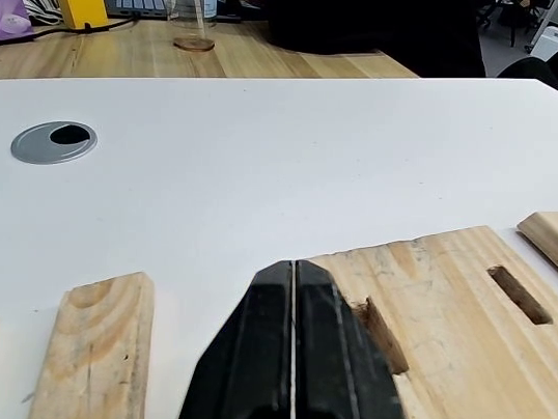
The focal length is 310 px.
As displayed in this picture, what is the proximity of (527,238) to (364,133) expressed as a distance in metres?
0.174

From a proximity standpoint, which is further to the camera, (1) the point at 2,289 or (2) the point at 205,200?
(2) the point at 205,200

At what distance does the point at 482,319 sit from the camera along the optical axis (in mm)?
148

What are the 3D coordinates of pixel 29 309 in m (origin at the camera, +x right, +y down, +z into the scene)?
(-0.126, 0.051, 0.158)

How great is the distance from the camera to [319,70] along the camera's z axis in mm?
512

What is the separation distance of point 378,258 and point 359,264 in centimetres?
1.3

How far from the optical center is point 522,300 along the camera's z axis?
164mm

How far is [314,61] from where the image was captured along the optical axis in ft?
1.771

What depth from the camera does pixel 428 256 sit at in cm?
17.6

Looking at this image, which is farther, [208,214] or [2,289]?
[208,214]

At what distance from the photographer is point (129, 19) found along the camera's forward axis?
22.08 inches

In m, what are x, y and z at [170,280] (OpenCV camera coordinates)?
(-0.062, 0.041, 0.179)

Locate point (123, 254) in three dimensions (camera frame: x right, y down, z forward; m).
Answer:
(-0.093, 0.027, 0.189)

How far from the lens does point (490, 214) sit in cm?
25.6

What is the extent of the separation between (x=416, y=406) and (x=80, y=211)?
0.222 metres

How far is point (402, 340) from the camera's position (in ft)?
0.448

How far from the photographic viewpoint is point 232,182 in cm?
25.2

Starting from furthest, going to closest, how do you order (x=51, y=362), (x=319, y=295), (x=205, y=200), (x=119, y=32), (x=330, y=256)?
(x=119, y=32), (x=205, y=200), (x=330, y=256), (x=51, y=362), (x=319, y=295)

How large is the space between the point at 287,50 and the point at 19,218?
0.492 meters

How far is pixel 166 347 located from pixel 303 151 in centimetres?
20.4

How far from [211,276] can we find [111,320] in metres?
0.058

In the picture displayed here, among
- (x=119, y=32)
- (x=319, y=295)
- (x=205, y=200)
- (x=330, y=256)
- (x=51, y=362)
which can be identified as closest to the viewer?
(x=319, y=295)

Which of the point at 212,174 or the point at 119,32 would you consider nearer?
the point at 212,174
